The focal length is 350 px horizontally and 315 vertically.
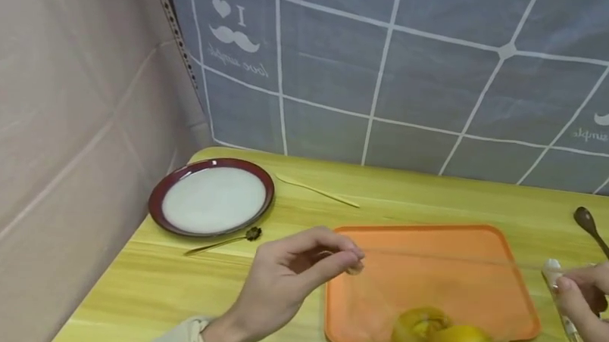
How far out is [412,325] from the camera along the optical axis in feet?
1.140

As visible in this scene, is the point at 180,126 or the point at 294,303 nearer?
the point at 294,303

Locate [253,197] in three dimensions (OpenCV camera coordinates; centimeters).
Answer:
(-8.6, 5.2, 63.2)

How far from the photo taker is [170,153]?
32.32 inches

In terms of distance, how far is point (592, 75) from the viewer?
454mm

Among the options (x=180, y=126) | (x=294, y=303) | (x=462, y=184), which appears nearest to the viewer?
(x=294, y=303)

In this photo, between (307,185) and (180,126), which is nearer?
(307,185)

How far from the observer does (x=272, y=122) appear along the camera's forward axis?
68.6 cm

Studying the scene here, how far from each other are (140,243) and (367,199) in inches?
14.70

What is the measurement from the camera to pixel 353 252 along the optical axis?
0.274 m

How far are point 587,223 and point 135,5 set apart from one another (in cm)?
87.7

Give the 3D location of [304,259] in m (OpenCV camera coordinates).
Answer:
(-0.001, 0.088, 0.313)

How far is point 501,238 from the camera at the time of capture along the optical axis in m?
0.531

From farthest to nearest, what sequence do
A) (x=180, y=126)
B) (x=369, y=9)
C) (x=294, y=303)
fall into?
1. (x=180, y=126)
2. (x=369, y=9)
3. (x=294, y=303)

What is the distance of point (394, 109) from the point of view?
571 mm

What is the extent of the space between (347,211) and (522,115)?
331 millimetres

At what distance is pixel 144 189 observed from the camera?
69.3 cm

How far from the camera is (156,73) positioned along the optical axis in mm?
763

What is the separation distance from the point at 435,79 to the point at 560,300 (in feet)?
1.229

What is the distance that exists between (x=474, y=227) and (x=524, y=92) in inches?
9.72

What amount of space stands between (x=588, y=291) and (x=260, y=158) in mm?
609

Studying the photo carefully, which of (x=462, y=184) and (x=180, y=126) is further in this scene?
(x=180, y=126)

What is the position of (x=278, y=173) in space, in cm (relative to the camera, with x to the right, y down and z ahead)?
(-4.7, 0.7, 70.4)
